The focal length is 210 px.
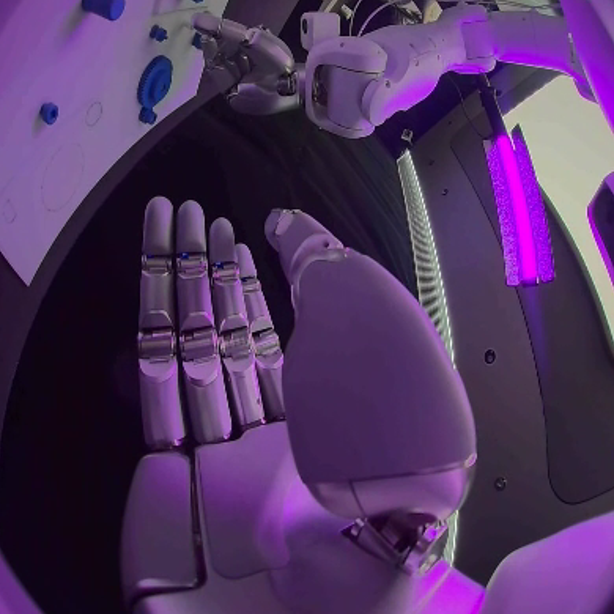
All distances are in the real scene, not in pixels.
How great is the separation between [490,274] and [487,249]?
184 mm

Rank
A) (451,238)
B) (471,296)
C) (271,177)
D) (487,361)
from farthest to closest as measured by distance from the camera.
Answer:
(451,238)
(471,296)
(487,361)
(271,177)

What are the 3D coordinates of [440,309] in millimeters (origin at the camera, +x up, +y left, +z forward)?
(-22, -1021, 1444)

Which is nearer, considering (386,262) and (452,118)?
(386,262)

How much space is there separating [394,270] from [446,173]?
1341mm

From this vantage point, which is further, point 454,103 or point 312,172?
point 454,103

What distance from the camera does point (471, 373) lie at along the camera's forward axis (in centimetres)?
111.3

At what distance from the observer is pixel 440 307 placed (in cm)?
145.0

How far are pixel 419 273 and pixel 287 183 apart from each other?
4.532ft

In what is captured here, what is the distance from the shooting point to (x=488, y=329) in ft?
3.618

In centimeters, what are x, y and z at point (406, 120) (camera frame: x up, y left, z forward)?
(205.1, -140.0, 229.5)

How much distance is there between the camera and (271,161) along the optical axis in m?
0.885

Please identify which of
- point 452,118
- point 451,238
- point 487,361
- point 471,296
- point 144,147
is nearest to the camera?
point 144,147

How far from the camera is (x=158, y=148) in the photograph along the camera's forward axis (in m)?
0.308

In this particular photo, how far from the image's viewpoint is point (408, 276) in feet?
5.226

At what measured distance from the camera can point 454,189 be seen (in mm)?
1678

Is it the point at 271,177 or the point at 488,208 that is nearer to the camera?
the point at 271,177

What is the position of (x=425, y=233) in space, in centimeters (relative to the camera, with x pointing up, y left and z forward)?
(56.5, -116.8, 183.8)

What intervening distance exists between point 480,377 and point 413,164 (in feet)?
7.618

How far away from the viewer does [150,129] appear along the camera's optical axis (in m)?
0.245

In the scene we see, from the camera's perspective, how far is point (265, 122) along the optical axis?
0.942m

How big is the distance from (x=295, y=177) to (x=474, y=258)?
4.679 feet

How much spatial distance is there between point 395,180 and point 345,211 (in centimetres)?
158.0
